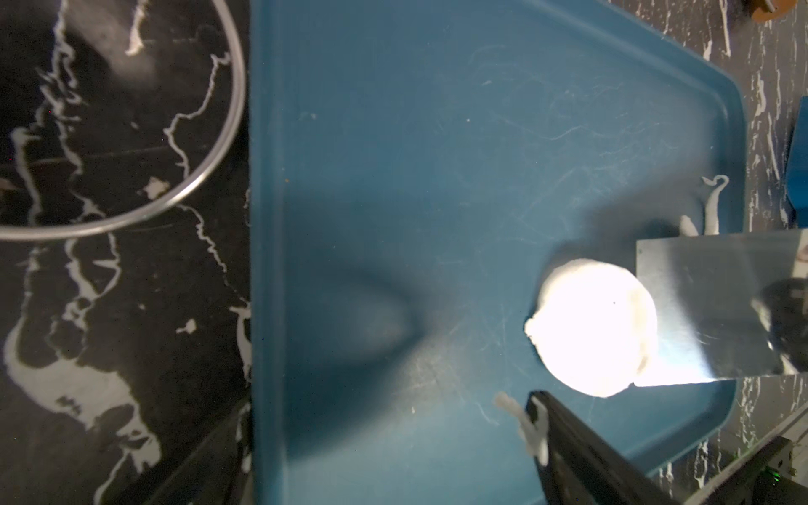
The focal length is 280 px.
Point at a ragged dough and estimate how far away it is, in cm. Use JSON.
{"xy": [590, 328], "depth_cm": 14.9}
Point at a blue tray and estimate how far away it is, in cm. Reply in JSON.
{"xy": [478, 141], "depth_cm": 13.1}
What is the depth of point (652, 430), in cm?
20.0
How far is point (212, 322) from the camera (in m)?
0.094
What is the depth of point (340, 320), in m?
0.107
